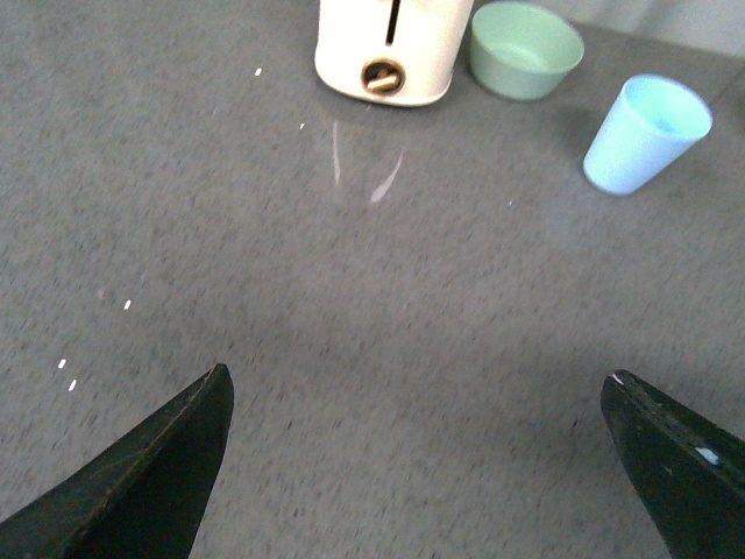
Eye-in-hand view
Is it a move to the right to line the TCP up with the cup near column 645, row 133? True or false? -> True.
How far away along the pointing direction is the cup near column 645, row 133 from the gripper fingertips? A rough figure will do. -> 30 centimetres.
